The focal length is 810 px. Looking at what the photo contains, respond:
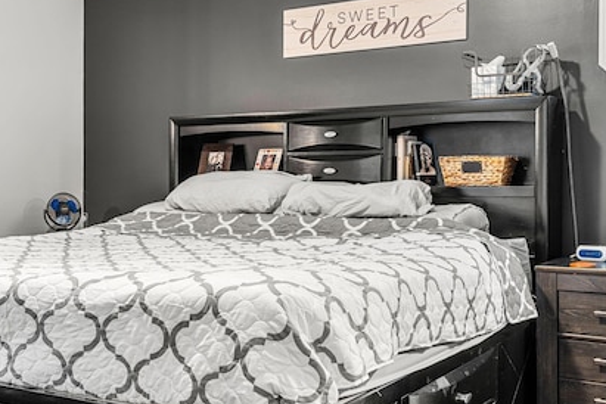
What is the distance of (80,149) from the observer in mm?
5090

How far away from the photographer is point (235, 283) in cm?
187

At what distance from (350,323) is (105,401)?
0.61 m

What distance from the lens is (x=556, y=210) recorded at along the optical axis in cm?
352

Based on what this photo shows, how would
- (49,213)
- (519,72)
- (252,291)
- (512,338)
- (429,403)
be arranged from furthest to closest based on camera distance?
(49,213) > (519,72) > (512,338) > (429,403) > (252,291)

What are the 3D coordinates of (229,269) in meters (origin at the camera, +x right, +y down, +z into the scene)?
(-0.20, 0.18, 2.19)

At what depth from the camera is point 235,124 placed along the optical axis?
4.27 meters

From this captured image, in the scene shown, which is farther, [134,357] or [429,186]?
[429,186]

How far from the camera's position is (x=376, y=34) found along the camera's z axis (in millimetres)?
4104

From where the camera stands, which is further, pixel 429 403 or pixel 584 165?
pixel 584 165

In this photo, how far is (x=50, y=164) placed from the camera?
4.86 meters

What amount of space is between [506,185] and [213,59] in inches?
75.5

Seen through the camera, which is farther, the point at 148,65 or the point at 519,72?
the point at 148,65

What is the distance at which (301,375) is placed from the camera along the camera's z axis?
5.77 ft

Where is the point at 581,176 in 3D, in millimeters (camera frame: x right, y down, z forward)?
(1191, -111, 3563)

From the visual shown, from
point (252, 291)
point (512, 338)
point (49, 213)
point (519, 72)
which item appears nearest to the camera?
point (252, 291)

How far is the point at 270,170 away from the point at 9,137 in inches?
62.6

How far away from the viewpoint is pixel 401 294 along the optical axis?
2262 millimetres

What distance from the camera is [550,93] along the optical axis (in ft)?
11.9

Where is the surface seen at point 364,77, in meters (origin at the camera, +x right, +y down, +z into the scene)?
(0.31, -0.63, 4.15)

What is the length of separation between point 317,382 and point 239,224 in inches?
71.9

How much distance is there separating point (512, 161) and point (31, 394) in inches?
90.7

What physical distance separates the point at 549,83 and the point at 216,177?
159 cm
